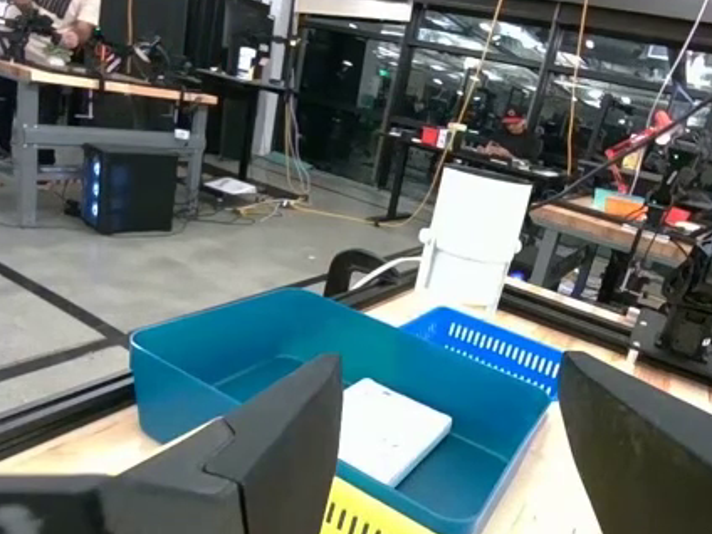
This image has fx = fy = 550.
direct distance point (707,56)–point (104,39) (metres): 3.7
direct distance point (39,383)–point (704,83) (metres): 4.1
direct distance point (457,193)–point (103,205) (metres): 2.9
depth reading for point (707,56) (metres): 3.5
which farther point (103,205) vs point (457,193): point (103,205)
closer one (point (104,39), point (39,383)): point (39,383)
